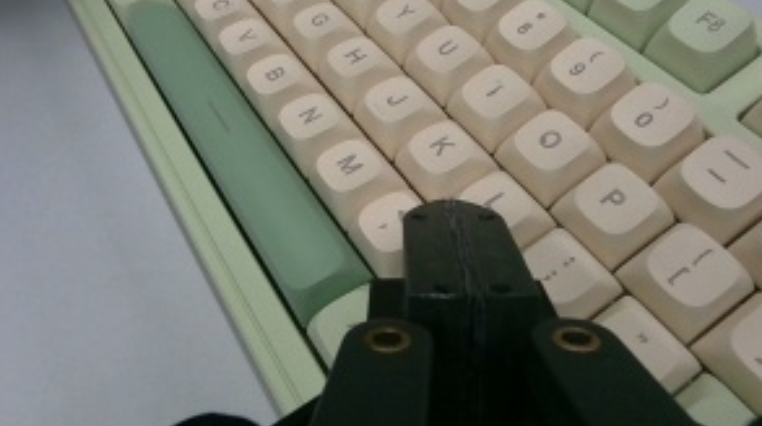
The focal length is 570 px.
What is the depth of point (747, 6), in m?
0.179
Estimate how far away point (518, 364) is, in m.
0.073
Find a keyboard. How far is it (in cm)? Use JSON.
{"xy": [375, 55], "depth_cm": 14.4}
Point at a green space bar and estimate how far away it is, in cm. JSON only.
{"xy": [310, 258], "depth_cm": 11.7}
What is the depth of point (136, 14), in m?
0.170
